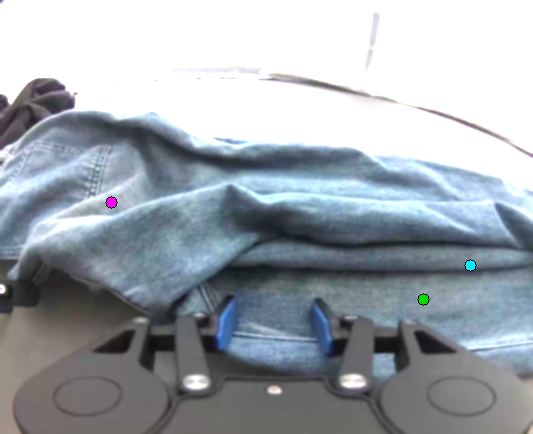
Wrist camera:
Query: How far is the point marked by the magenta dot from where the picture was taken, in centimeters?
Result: 17.5
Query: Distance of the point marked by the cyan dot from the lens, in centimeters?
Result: 16.6
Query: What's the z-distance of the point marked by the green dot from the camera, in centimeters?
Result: 15.9
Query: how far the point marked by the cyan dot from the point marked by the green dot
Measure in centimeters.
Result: 5.7
